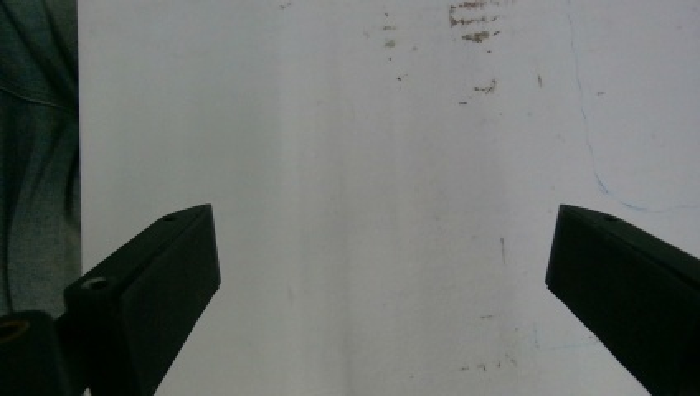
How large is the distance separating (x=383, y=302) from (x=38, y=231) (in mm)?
276

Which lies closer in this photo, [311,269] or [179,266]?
[179,266]

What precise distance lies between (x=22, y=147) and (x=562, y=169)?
0.414 meters

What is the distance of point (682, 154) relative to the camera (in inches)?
8.66

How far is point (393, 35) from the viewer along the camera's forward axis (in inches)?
8.61

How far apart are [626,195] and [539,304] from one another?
0.284 ft

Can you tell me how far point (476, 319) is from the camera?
204 millimetres

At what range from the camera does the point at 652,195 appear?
0.216 metres

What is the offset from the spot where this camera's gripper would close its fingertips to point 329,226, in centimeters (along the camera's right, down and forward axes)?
(-2.0, 1.0, 9.3)

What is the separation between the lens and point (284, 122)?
0.210 metres

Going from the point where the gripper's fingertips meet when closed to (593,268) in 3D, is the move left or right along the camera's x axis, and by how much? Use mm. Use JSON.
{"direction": "right", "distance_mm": 47}

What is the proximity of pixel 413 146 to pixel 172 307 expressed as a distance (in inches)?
6.54

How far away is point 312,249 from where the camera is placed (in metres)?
0.204

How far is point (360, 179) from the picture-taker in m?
0.209

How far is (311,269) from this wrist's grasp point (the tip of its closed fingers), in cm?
10.1

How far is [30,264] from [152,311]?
29.5 cm

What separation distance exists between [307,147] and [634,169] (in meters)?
0.199

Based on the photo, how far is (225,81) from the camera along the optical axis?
211 mm

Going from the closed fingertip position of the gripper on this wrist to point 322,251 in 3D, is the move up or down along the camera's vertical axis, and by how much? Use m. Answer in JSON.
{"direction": "down", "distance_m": 0.024}

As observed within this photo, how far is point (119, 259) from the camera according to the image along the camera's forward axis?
0.068 meters

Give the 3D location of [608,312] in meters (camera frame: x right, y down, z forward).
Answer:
(0.057, 0.026, 0.079)

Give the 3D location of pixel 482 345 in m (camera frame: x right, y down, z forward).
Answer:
(0.076, 0.084, 0.202)

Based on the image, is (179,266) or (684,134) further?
(684,134)

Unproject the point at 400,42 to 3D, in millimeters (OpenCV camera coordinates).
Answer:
(31, -95, 218)

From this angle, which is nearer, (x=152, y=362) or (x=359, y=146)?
(x=152, y=362)
